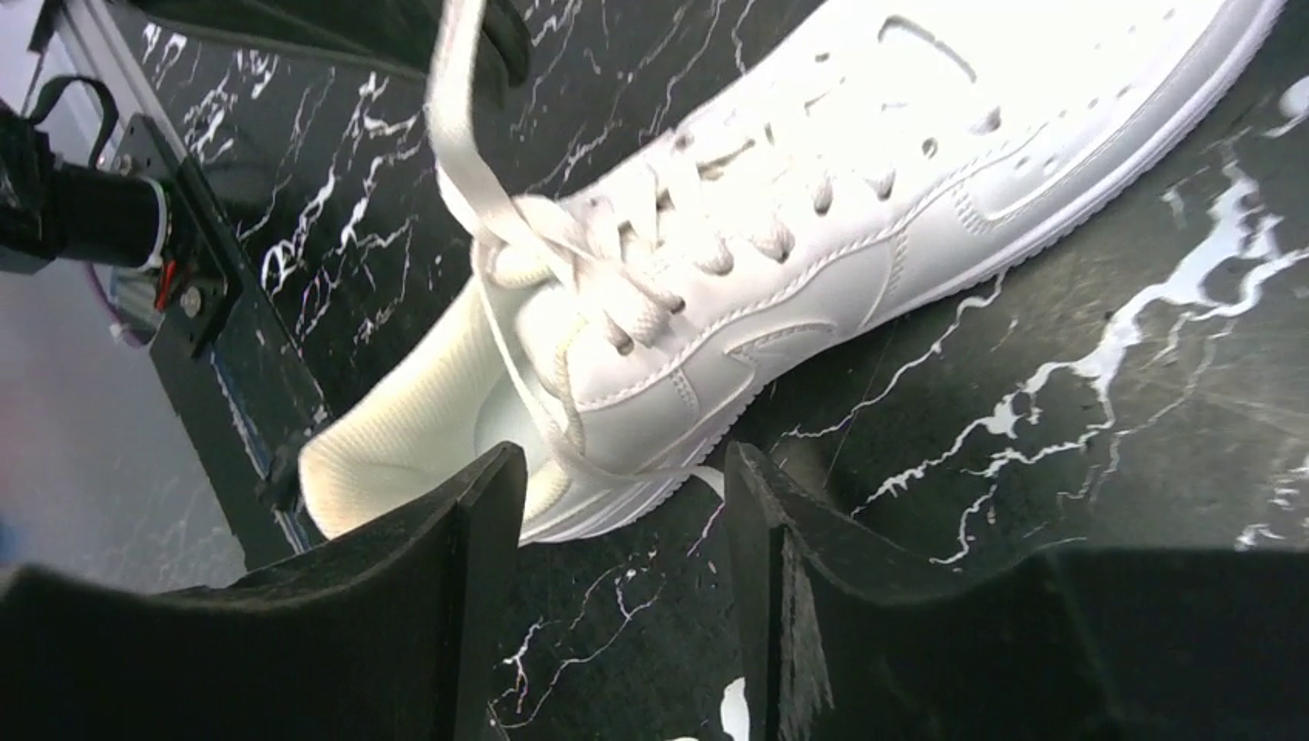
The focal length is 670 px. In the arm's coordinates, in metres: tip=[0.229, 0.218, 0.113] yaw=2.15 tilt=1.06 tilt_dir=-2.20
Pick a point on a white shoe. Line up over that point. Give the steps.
White shoe: pixel (939, 127)
Spot straight below the gripper: (669, 453)
Error right in the image ≈ 0.066 m
Error up in the image ≈ 0.069 m
Image right, in the arm's axes = (cos(yaw), sin(yaw)) = (cos(2.15), sin(2.15)) = (-0.547, 0.837)
Image up, in the arm's axes = (-sin(yaw), cos(yaw)) = (-0.837, -0.547)
Move = error right × image right + error up × image up = 0.066 × (-0.547, 0.837) + 0.069 × (-0.837, -0.547) = (-0.094, 0.017) m
Goal = tip + move = (0.229, 0.218) + (-0.094, 0.017) = (0.135, 0.235) m
Length of the move = √((-0.094)² + 0.017²) = 0.096 m
Lined up before the move (within 0.02 m)? 0.096 ≥ 0.02, so no
